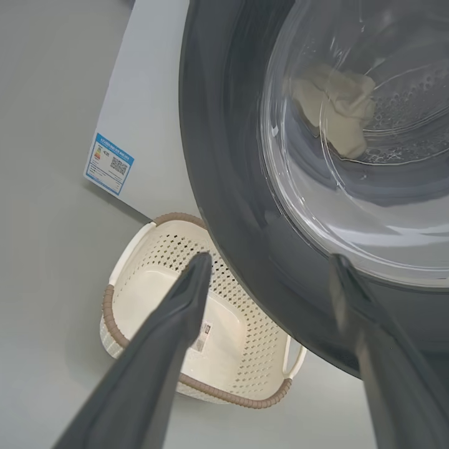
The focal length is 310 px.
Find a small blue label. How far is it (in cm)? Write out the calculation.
Pixel: (109, 166)
Opposite edges: (90, 154), (127, 175)
Span in pixels = √((127 − 90)² + (175 − 154)²) = 43 px
Real span ≈ 7.0 cm
Distance = focal length × real span / span in pixels = 310 × 7.0 / 43 = 50.5 cm
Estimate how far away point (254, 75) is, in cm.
34.5
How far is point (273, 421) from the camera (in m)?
0.554
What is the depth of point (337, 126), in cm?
44.3
